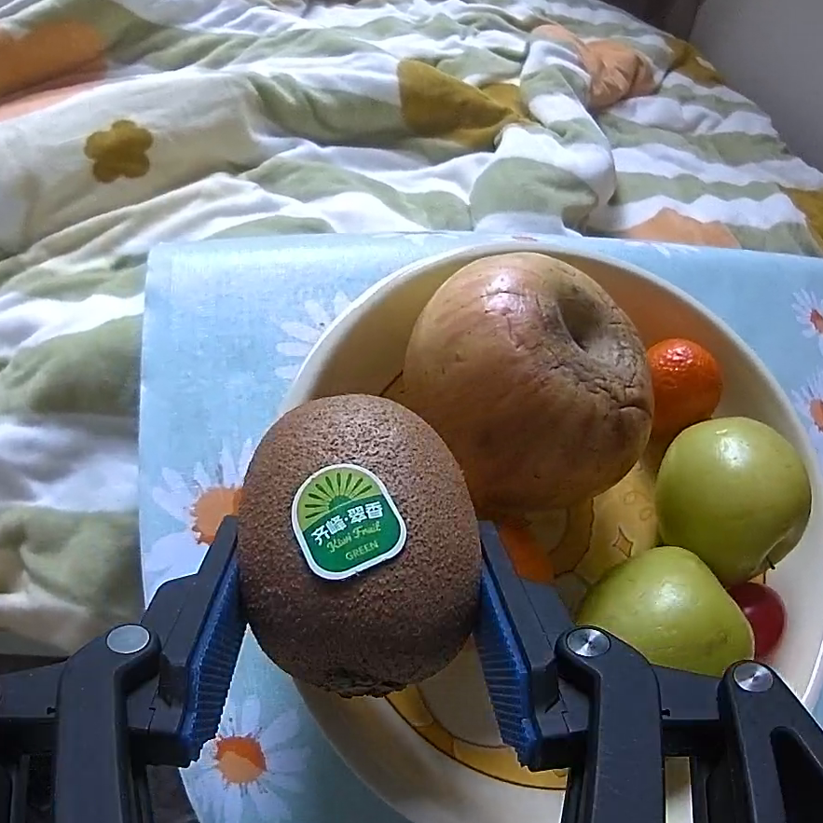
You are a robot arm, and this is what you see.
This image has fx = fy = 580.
1. Determine the physical width of the small green sticker.
About 18 millimetres.
2. For my lab report, what is the width of the kiwi?
About 44 millimetres.
3. how far away is the fruit bowl from the camera in this shot
About 129 millimetres.
4. At what distance from the camera does the red cherry at x=765, y=612 appear?
About 135 millimetres.
